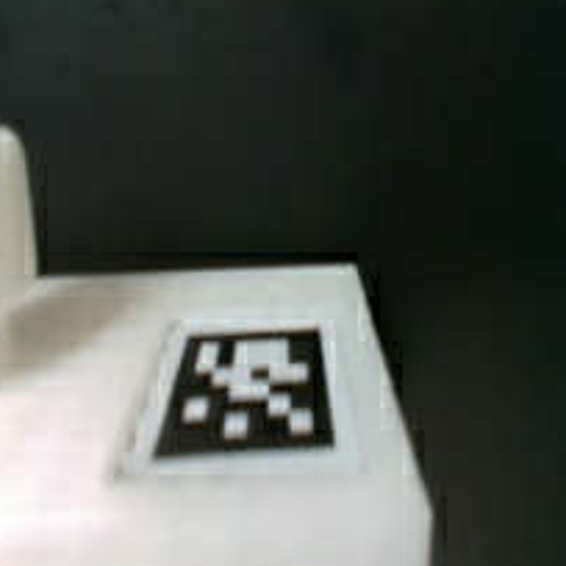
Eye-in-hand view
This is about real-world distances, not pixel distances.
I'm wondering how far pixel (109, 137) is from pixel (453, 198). About 0.070 meters
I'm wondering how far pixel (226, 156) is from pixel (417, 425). About 0.054 meters
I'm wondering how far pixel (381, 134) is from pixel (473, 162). About 0.019 meters
